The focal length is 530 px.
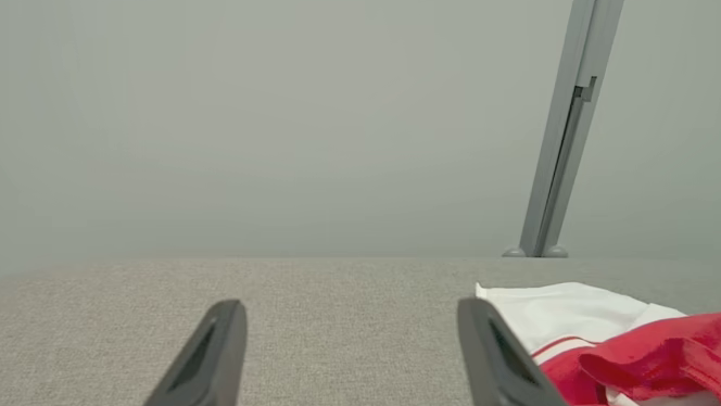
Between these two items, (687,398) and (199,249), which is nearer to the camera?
(687,398)

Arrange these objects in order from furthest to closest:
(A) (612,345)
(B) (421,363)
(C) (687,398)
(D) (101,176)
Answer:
(D) (101,176) > (B) (421,363) > (A) (612,345) > (C) (687,398)

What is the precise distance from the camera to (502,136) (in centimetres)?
77.4

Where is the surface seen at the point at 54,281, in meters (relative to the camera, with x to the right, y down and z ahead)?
(-0.272, 0.070, 0.468)

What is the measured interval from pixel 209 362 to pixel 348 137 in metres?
0.682

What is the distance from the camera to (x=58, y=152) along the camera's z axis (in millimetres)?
726

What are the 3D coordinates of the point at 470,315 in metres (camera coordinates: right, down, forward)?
(0.020, 0.021, 0.097)

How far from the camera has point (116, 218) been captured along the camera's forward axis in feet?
2.510

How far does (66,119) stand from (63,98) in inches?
1.09

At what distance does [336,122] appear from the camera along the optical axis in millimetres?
746

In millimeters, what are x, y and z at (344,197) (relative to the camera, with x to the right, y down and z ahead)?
(-22, -7, 785)

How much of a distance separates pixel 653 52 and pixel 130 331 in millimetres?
743

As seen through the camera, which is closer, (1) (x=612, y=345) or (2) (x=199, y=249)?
(1) (x=612, y=345)

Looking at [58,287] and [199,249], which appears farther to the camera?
[199,249]

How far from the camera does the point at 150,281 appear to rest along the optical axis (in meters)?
0.462

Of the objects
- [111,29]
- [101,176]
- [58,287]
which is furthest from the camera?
[101,176]

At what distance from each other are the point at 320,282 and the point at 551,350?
8.15 inches

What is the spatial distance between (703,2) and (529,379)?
0.832 meters

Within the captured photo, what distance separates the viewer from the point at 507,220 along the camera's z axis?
2.712 ft

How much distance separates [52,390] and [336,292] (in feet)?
0.707

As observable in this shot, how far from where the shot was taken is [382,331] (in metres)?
0.384

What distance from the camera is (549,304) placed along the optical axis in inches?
15.61

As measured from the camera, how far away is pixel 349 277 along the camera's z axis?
0.472 m
